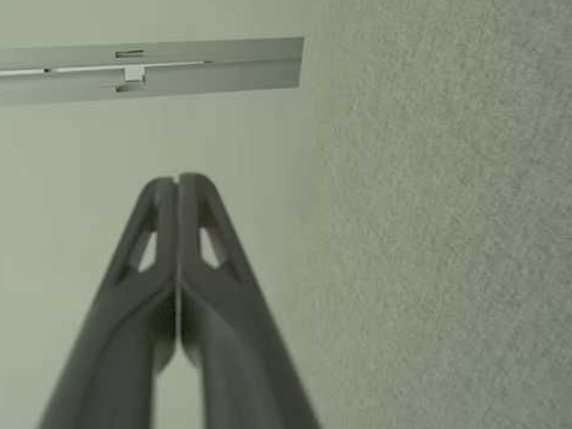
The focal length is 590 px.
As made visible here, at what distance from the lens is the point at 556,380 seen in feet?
0.665

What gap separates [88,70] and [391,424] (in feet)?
1.850

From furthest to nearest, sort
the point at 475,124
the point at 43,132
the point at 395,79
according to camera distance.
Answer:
the point at 43,132 → the point at 395,79 → the point at 475,124

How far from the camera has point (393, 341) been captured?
0.993ft

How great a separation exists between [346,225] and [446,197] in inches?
4.23

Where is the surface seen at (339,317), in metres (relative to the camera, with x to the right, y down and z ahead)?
(0.029, 0.060, 0.372)

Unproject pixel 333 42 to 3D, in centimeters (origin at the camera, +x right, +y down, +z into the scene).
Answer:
(2.8, -10.2, 35.7)

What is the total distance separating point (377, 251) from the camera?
12.36 inches

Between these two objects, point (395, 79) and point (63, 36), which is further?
point (63, 36)

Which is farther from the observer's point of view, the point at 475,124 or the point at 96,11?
the point at 96,11

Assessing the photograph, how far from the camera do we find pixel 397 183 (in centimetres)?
28.5

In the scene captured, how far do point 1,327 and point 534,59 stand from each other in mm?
949

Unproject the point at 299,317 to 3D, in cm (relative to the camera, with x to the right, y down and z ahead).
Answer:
(0.8, 7.5, 45.8)

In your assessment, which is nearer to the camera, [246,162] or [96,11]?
[96,11]

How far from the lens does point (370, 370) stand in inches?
13.13

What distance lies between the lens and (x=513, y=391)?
0.222 meters

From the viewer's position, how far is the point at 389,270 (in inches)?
11.89

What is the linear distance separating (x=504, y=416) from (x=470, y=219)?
0.221ft

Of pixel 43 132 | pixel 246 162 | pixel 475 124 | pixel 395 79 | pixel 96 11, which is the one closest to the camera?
pixel 475 124

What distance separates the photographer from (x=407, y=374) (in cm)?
29.3

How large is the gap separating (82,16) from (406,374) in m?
0.561

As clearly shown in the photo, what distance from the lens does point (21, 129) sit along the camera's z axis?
732 millimetres

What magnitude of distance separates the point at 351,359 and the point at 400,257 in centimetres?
9.1
